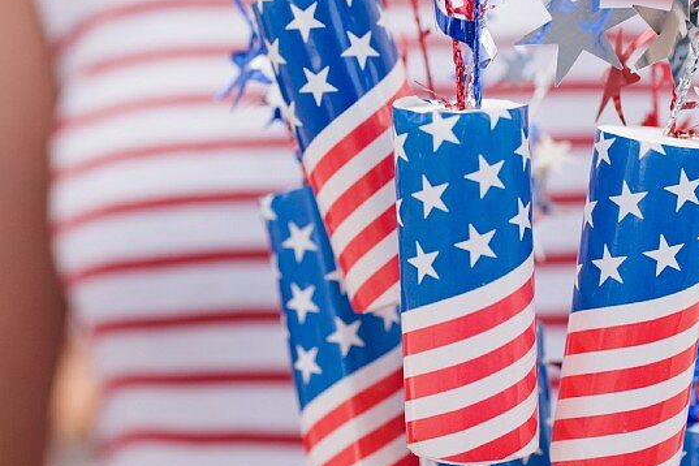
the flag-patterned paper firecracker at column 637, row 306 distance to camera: 58.1cm
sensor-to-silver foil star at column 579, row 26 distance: 55.2cm
